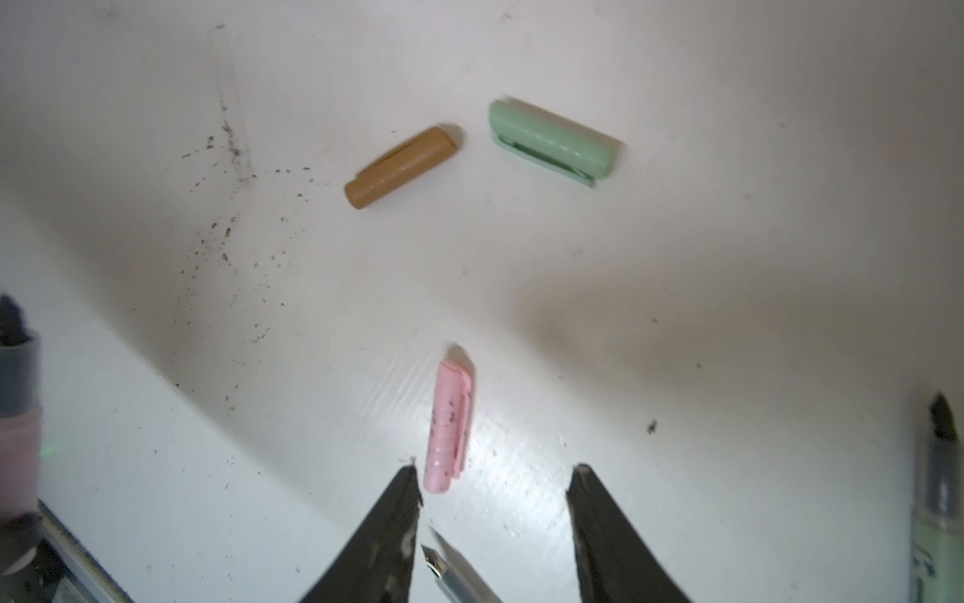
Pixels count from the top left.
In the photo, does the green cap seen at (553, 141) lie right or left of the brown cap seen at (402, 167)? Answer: right
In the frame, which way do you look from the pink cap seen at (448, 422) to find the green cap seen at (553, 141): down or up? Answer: up
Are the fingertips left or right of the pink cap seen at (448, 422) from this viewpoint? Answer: right
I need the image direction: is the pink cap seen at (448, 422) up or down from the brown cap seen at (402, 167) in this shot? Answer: down
